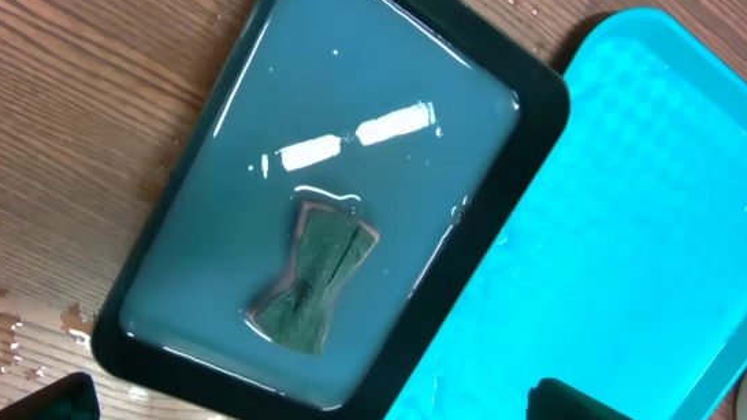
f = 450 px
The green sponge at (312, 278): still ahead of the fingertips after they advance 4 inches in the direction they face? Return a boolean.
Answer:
True
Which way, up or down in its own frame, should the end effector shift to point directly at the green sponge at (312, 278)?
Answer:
Down
